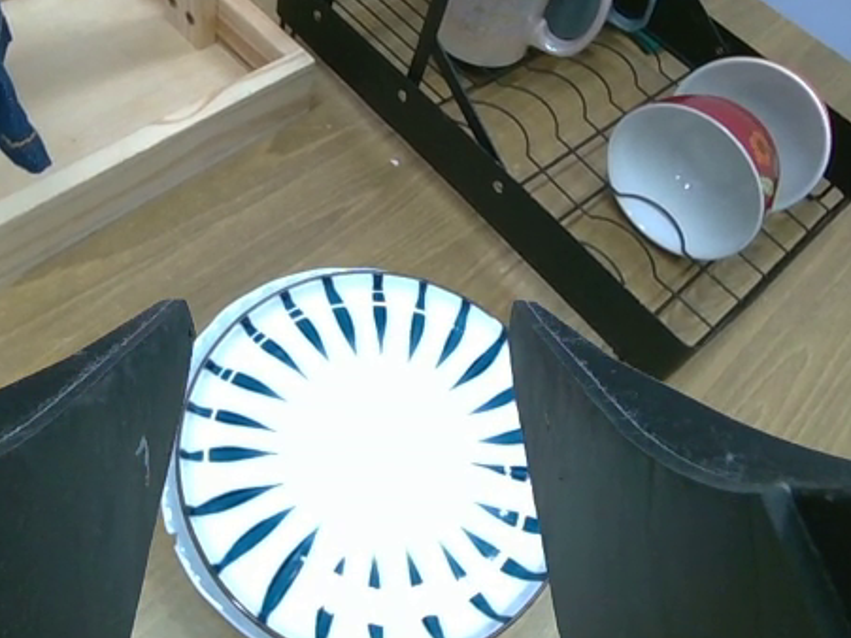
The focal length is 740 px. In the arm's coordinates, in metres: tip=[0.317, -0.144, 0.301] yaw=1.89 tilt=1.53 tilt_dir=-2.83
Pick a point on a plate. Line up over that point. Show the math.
Plate: at (351, 486)
Spot straight below the gripper: (282, 582)
Error right in the picture ≈ 0.031 m
Error up in the picture ≈ 0.047 m
Picture right, in the arm's axes = (cos(yaw), sin(yaw)) = (cos(1.89), sin(1.89)) = (-0.314, 0.949)
Picture up, in the arm's axes = (-sin(yaw), cos(yaw)) = (-0.949, -0.314)
Move = error right · picture right + error up · picture up = 0.031 · (-0.314, 0.949) + 0.047 · (-0.949, -0.314) = (-0.054, 0.015) m
Target = tip + move = (0.317, -0.144) + (-0.054, 0.015) = (0.263, -0.129) m
Length of the move = √((-0.054)² + 0.015²) = 0.056 m
Lined up before the move (within 0.02 m)? 0.056 ≥ 0.02, so no
